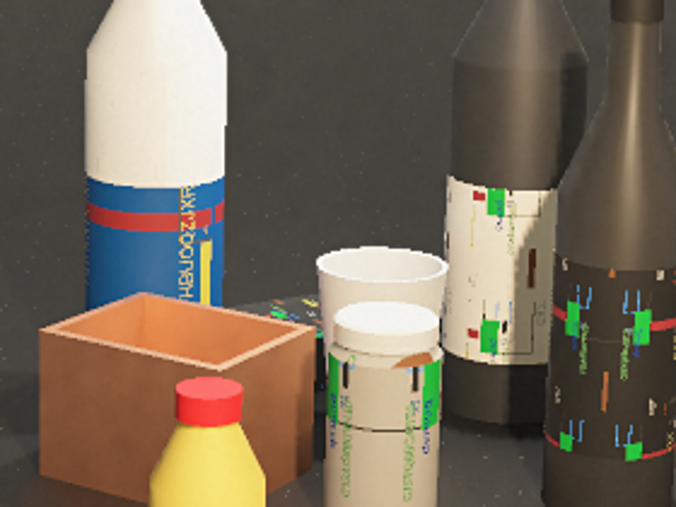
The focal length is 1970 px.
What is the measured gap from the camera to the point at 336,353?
1072 millimetres

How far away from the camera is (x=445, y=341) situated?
1.299 meters

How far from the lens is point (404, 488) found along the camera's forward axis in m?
1.075

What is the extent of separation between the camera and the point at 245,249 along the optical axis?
1.684 m

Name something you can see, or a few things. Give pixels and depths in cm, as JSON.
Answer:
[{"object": "bin", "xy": [133, 389], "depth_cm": 112.3}]

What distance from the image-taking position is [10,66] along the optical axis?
8.314 ft

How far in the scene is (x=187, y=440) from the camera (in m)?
0.884

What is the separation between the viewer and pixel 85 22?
2.918m

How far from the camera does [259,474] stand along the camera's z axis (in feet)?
2.943
